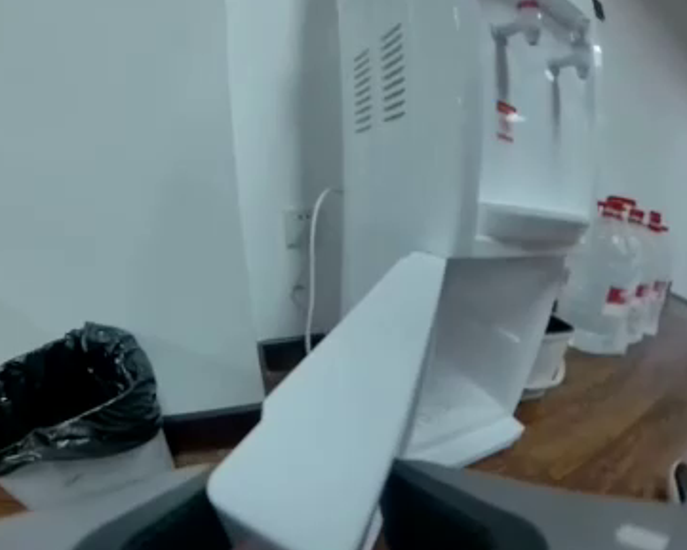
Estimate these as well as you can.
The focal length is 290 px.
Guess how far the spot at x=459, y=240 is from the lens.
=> 271 millimetres from the camera.
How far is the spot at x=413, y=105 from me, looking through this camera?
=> That's 290 millimetres.
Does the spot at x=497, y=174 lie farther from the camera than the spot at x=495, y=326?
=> Nope
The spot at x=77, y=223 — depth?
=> 277 millimetres, roughly.
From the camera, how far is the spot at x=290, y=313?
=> Close to 679 millimetres.
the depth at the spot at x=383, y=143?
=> The spot at x=383, y=143 sits about 355 millimetres away.
